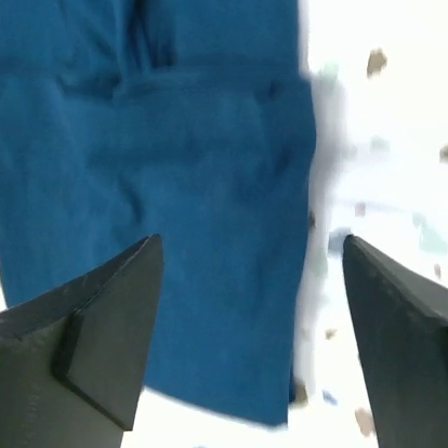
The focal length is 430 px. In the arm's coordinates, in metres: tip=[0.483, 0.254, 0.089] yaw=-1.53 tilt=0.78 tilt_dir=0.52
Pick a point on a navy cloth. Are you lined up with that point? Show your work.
Navy cloth: pixel (142, 99)
Going straight down, the gripper lands at: (308, 206)
Gap right in the picture ≈ -0.084 m
Gap up in the picture ≈ 0.051 m
Picture right, in the arm's axes = (cos(yaw), sin(yaw)) = (cos(-1.53), sin(-1.53)) = (0.041, -0.999)
Picture up, in the arm's axes = (-sin(yaw), cos(yaw)) = (0.999, 0.041)
Move = gap right × picture right + gap up × picture up = -0.084 × (0.041, -0.999) + 0.051 × (0.999, 0.041) = (0.048, 0.086) m
New position = tip + move = (0.483, 0.254) + (0.048, 0.086) = (0.531, 0.340) m
Distance to move = √(0.048² + 0.086²) = 0.098 m
Lined up (within 0.02 m)? 0.098 ≥ 0.02, so no
